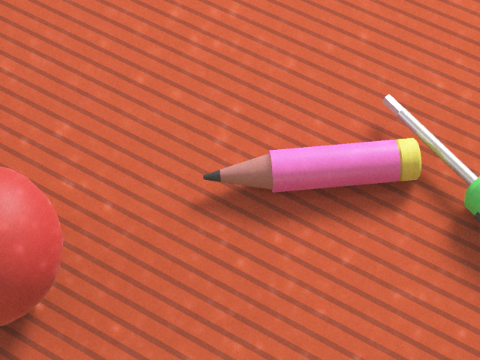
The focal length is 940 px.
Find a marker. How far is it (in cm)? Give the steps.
Pixel: (327, 166)
Opposite edges: (203, 177), (420, 158)
Size in pixels = sqrt((420 - 203)**2 + (177 - 158)**2) = 218 px
True size ~ 9.1 cm
Distance from the camera = focal length * true size / size in pixels = 940 * 9.1 / 218 = 39.2 cm
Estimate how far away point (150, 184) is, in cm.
40.5
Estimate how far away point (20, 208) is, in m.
0.339
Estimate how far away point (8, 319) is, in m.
0.348
